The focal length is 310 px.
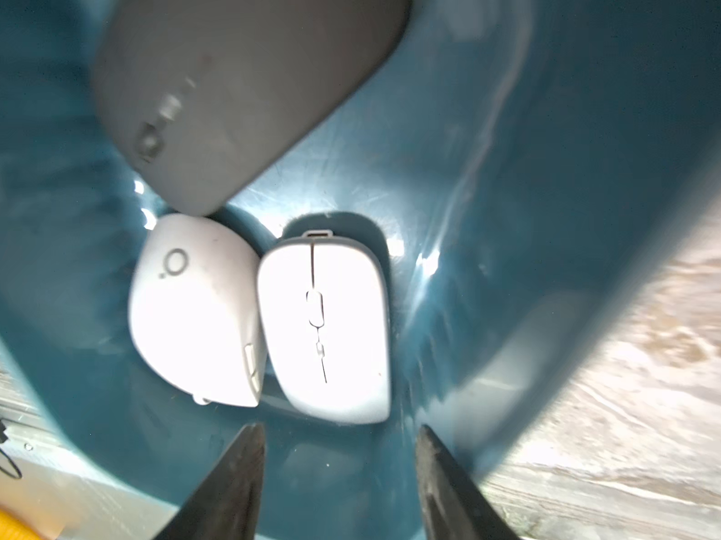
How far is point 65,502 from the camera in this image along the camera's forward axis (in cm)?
42.4

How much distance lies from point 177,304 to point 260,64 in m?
0.089

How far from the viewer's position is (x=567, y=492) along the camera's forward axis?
0.204m

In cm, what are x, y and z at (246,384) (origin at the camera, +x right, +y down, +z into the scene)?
(-5.3, 4.9, 13.6)

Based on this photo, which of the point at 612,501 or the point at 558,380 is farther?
the point at 612,501

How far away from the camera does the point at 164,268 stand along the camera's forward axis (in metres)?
0.118

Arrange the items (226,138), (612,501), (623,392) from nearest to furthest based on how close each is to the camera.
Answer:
(226,138) → (623,392) → (612,501)

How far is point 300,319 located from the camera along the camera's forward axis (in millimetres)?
127

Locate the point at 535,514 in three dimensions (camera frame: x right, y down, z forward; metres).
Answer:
(0.121, 0.160, 0.224)

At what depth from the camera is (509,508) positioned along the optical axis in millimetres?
226

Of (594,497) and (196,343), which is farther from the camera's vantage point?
(594,497)

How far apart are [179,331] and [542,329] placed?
0.126m

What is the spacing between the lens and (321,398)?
15.1 centimetres

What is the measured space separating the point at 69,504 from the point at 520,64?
27.48 inches

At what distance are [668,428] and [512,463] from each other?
0.255ft

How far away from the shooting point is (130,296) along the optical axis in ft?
0.424

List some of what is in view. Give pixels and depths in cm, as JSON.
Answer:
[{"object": "grey mouse", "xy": [239, 85], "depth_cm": 8.4}, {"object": "silver mouse", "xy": [326, 325], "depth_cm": 12.7}]

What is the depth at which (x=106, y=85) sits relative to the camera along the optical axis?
0.087 meters
